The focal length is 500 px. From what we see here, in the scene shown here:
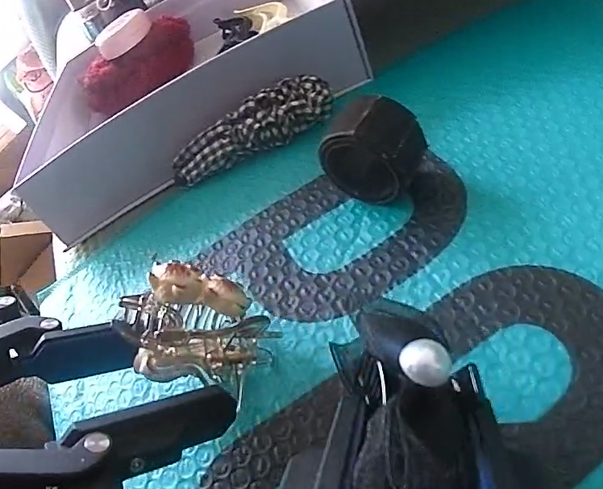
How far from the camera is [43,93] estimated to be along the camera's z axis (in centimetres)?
127.6

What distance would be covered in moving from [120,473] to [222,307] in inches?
2.64

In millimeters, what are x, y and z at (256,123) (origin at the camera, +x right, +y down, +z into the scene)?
(-25, -64, 258)

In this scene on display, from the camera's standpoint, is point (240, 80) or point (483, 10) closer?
point (240, 80)

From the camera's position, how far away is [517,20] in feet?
0.913

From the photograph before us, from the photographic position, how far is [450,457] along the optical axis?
0.305 feet

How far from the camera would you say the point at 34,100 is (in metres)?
1.295

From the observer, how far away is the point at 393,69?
284 mm

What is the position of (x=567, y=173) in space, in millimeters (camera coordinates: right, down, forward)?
(111, -32, 187)

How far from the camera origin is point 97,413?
20.4cm

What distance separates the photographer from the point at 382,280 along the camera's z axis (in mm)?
191

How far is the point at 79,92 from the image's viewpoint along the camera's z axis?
43.1 centimetres

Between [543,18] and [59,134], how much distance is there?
363 millimetres

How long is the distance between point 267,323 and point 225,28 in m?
0.339

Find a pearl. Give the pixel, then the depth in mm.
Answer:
(424, 361), 98 mm

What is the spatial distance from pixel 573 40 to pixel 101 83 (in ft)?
1.180

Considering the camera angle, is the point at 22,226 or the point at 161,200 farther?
the point at 22,226

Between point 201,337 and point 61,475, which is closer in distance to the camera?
point 61,475
